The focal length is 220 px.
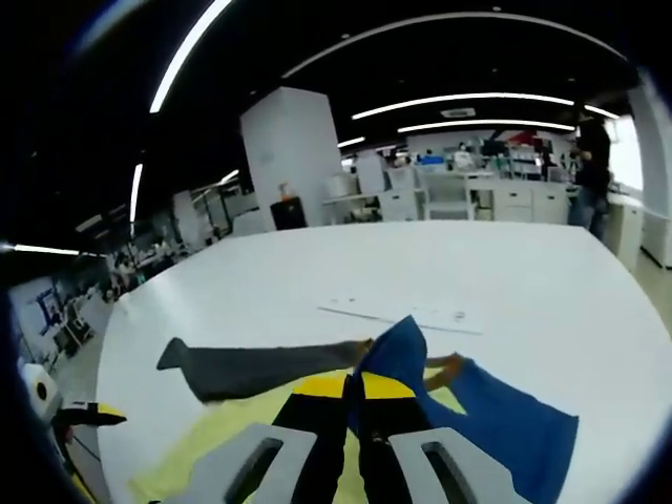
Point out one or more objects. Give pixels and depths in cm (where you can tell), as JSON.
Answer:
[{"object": "blue sleeve", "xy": [494, 414], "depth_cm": 14.8}, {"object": "grey sleeve", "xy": [268, 368], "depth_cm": 28.4}, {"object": "thin pale strip", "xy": [404, 310]}, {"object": "standing person", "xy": [593, 158]}]

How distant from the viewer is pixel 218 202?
4.692 m

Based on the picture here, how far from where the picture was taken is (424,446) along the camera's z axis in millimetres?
52

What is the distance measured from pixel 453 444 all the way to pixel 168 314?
0.790 meters

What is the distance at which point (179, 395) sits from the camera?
242mm

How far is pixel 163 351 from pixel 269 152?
9.695 ft

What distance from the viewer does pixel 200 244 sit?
14.795 ft

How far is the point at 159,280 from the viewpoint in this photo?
102.0 cm

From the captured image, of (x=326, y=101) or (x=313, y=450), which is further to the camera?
(x=326, y=101)

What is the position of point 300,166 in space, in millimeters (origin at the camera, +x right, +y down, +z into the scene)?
(-606, -1338, 2610)

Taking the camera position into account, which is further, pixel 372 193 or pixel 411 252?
pixel 372 193

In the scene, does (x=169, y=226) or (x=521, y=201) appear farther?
(x=169, y=226)

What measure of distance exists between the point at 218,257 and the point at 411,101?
4.817 meters

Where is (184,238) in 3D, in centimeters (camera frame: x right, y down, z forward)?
(-387.8, -74.5, 421.8)

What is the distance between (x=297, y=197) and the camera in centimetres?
258.0

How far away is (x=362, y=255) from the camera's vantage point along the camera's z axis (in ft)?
2.049

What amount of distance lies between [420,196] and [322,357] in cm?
211.8

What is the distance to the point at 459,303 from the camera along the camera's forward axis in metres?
0.334
